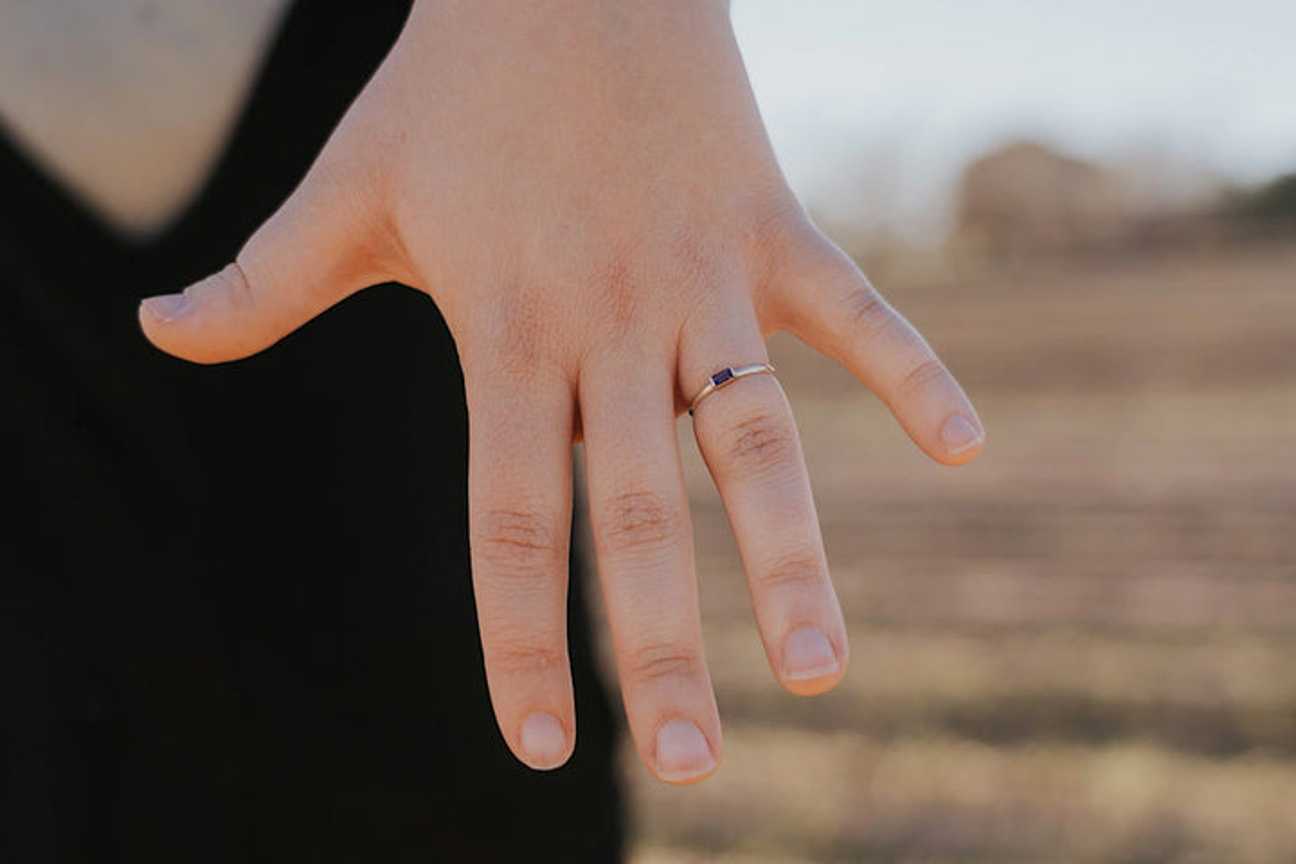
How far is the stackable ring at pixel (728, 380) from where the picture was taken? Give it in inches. Somewhere near 15.1 in.
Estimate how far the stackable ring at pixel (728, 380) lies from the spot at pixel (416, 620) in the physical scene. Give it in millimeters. Around 147 mm, point to point.
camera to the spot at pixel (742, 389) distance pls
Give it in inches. It's about 15.1 in away.
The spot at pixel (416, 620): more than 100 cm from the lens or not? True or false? false
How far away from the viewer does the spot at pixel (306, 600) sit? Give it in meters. Approximately 0.488 m.
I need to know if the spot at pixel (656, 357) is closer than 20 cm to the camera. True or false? false
